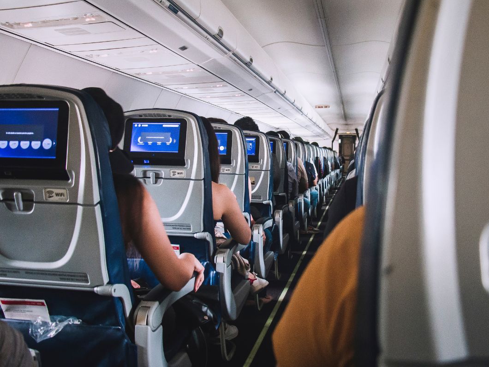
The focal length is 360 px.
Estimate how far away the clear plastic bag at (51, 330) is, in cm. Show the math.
Opposite edges: (32, 338), (81, 319)
Physical span ≈ 21.7 cm
Span in the image = √((81 - 32)² + (338 - 319)²) = 53 px
Distance = focal length × physical span / span in the image = 360 × 21.7 / 53 = 147.4 cm
